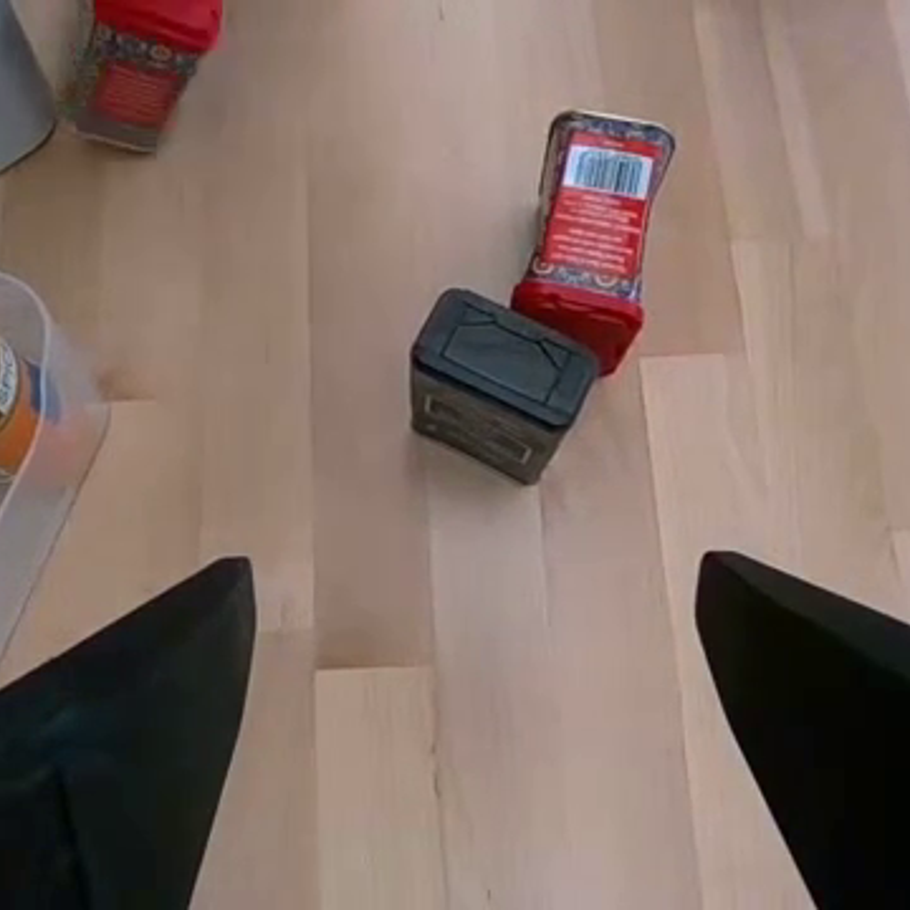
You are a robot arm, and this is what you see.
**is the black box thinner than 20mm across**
nope

